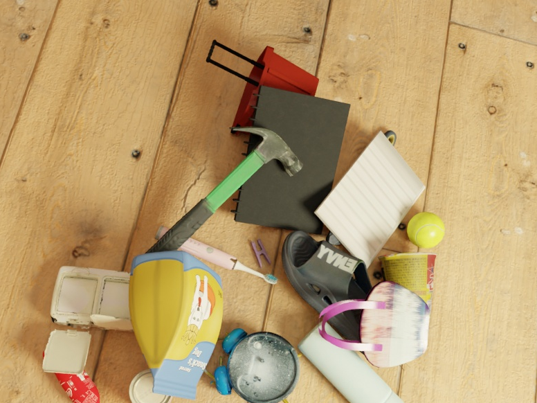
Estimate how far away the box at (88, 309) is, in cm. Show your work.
Endpoints: (79, 267), (79, 373)
Real span ≈ 16.6 cm
Span in the image = 373 − 267 = 106 px
Focal length ≈ 630 px
Depth = focal length × real span ÷ span in the image = 630 × 16.6 ÷ 106 = 98.7 cm
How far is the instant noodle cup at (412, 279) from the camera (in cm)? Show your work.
Endpoints: (379, 260), (435, 260)
Real span ≈ 9.7 cm
Span in the image = 435 − 379 = 56 px
Depth = focal length × real span ÷ span in the image = 630 × 9.7 ÷ 56 = 109.1 cm
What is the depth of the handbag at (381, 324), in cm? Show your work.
Endpoints: (320, 324), (428, 324)
Real span ≈ 17.2 cm
Span in the image = 428 − 320 = 108 px
Depth = focal length × real span ÷ span in the image = 630 × 17.2 ÷ 108 = 100.3 cm
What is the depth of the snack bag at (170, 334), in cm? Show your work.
Endpoints: (175, 250), (175, 397)
Real span ≈ 22.5 cm
Span in the image = 397 − 250 = 147 px
Depth = focal length × real span ÷ span in the image = 630 × 22.5 ÷ 147 = 96.4 cm
